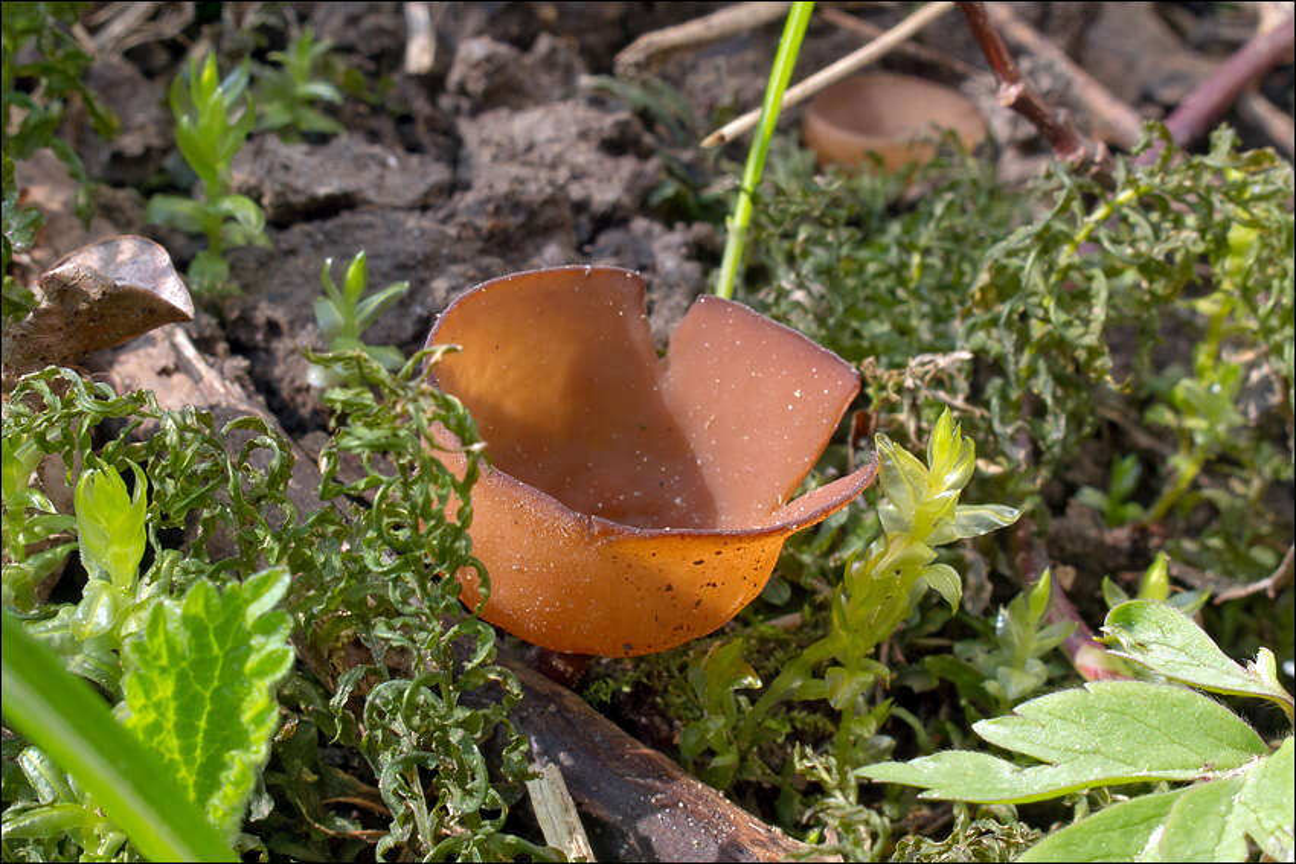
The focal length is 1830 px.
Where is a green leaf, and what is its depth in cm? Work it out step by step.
Position in the image: (1089, 745)
Edges: (866, 776), (1244, 724)
Apparent size = √((1244 - 866)² + (776 - 724)²) = 382 px
Real size ≈ 2.2 cm
Depth = focal length × real size / apparent size = 1830 × 2.2 / 382 = 10.5 cm
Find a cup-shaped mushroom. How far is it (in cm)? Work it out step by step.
Position in the image: (633, 456)
Edges: (432, 371), (813, 523)
Apparent size = √((813 - 432)² + (523 - 371)²) = 410 px
Real size ≈ 2.9 cm
Depth = focal length × real size / apparent size = 1830 × 2.9 / 410 = 12.9 cm
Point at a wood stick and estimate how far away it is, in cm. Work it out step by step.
Position in the image: (1231, 81)
Edges: (1141, 160), (1295, 22)
Apparent size = √((1295 - 1141)² + (160 - 22)²) = 207 px
Real size ≈ 2.1 cm
Depth = focal length × real size / apparent size = 1830 × 2.1 / 207 = 18.6 cm
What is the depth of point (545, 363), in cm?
13.3
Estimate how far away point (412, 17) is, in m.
0.18
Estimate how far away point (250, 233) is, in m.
0.15
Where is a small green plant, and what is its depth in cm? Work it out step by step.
Position in the image: (212, 160)
Edges: (209, 54), (212, 294)
Apparent size = √((212 - 209)² + (294 - 54)²) = 240 px
Real size ≈ 2.0 cm
Depth = focal length × real size / apparent size = 1830 × 2.0 / 240 = 15.2 cm
